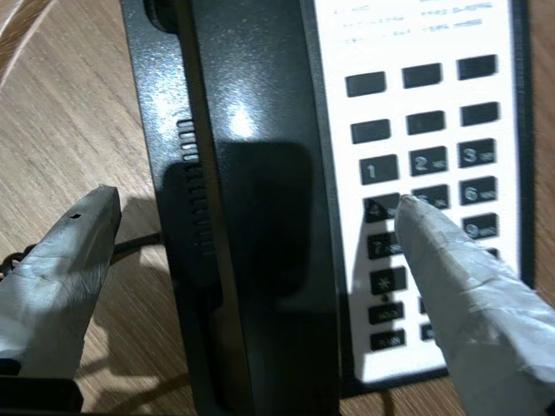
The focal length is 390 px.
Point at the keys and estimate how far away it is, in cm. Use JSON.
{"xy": [427, 163], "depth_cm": 14.6}
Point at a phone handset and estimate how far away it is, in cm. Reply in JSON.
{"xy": [257, 241], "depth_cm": 11.7}
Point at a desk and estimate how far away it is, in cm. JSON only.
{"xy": [34, 133], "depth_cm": 18.6}
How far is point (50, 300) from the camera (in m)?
0.091
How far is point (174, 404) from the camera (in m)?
0.201
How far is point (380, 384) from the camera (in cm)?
16.4
